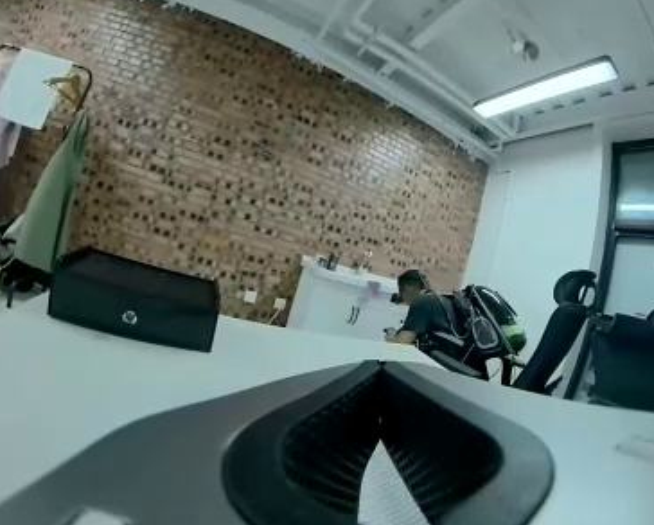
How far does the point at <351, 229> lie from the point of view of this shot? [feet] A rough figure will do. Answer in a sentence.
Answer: Measured from the camera, the point at <351, 229> is 8 ft away.
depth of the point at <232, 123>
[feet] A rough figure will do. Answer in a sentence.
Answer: Measured from the camera, the point at <232, 123> is 6 ft away.
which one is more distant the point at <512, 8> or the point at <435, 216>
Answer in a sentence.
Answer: Of the point at <512, 8> and the point at <435, 216>, the more distant from the viewpoint is the point at <435, 216>.
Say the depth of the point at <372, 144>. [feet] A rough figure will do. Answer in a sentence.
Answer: The image puts the point at <372, 144> at a depth of 8 ft.
